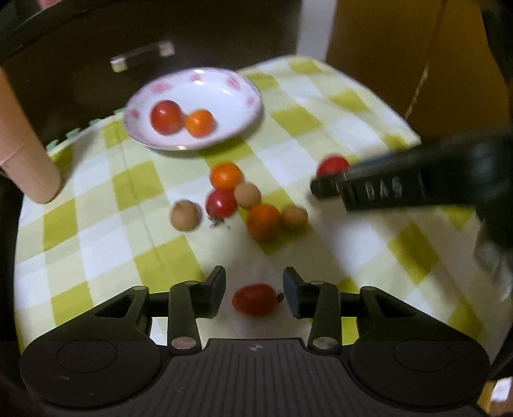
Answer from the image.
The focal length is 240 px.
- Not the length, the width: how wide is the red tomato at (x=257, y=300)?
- 3.6 centimetres
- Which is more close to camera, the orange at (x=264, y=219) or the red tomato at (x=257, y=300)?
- the red tomato
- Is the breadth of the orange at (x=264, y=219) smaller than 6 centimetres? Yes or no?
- yes
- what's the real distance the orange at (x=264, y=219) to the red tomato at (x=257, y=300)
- 7.0 centimetres
